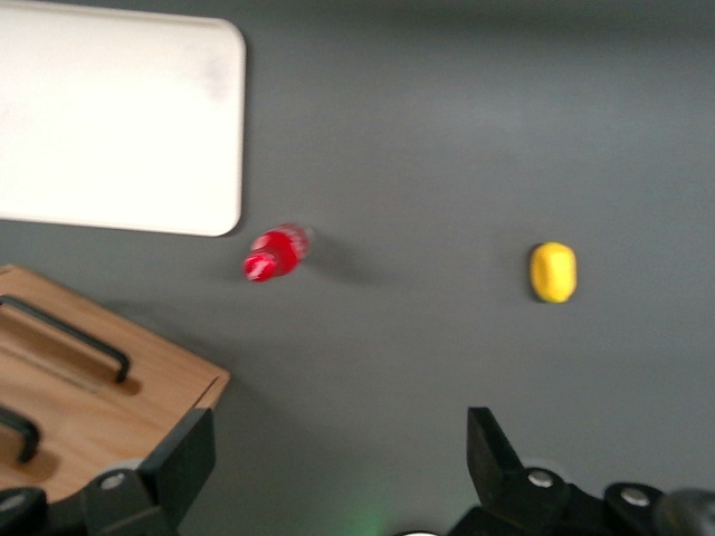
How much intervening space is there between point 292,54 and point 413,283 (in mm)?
336

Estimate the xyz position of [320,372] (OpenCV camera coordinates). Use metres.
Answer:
(-0.062, 0.151, 0.626)

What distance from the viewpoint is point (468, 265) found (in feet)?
1.944

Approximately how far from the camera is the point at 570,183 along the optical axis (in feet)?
1.868

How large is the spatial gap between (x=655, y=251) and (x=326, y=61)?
510mm

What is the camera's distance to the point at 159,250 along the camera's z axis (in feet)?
1.933

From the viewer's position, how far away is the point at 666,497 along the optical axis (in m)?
0.086

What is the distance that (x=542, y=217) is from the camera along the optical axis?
0.579 metres

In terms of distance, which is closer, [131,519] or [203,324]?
[131,519]

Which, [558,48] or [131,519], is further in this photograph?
[558,48]

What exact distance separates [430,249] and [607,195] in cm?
24.6

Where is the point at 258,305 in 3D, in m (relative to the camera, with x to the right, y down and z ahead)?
(-0.146, 0.052, 0.605)

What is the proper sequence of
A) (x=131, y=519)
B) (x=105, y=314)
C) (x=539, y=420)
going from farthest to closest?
(x=539, y=420), (x=105, y=314), (x=131, y=519)

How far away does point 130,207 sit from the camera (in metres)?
0.575

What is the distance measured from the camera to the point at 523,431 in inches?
25.47

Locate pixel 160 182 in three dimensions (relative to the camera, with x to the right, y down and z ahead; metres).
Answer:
(-0.269, -0.114, 0.569)

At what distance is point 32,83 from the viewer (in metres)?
0.544

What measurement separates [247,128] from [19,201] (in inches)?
12.86

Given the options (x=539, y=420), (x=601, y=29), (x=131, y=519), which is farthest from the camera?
(x=539, y=420)

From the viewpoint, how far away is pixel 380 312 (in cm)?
60.7

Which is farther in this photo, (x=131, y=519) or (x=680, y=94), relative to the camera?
(x=680, y=94)

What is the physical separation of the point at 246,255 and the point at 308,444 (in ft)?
0.995

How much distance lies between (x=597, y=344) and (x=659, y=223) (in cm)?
18.7
